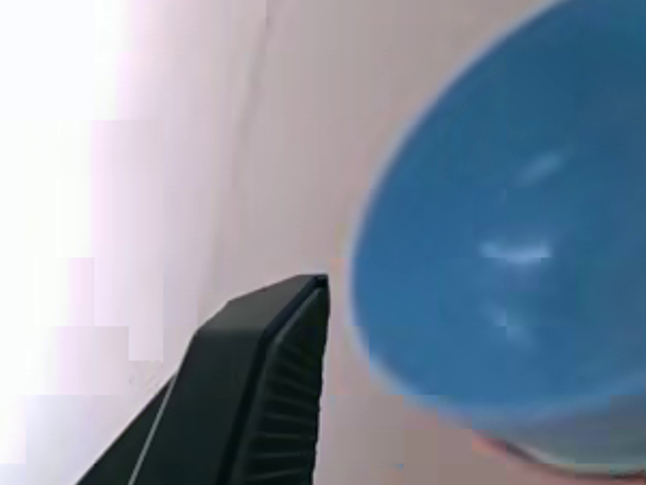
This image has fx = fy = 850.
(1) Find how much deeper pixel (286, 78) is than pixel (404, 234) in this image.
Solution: 206mm
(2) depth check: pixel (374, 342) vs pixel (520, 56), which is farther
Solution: pixel (520, 56)
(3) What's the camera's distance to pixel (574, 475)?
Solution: 211mm
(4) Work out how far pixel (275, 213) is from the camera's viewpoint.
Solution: 365mm
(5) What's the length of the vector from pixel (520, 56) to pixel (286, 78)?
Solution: 217mm
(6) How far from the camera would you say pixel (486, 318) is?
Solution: 223mm
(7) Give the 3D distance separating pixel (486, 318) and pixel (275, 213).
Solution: 159mm
